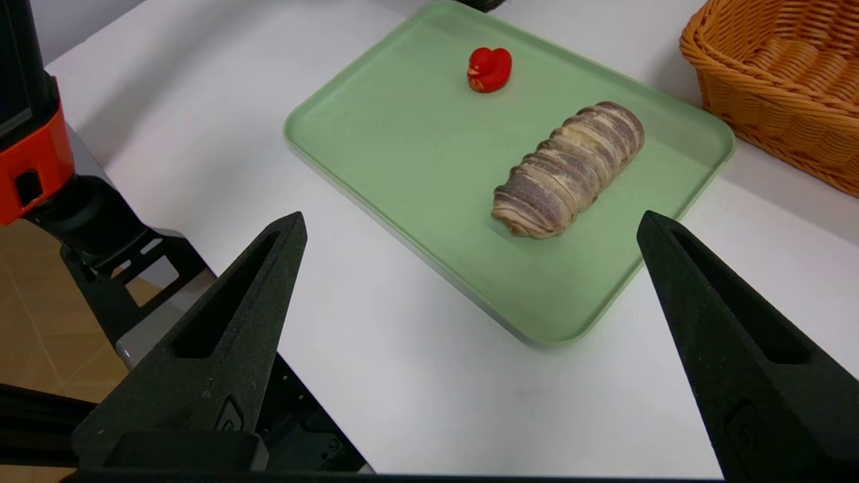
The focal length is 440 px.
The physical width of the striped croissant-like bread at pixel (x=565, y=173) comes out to 6.6 cm.
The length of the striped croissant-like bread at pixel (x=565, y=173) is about 14.8 cm.
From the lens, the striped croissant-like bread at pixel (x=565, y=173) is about 34.8 cm away.
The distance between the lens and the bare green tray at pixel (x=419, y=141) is 44.4 cm.
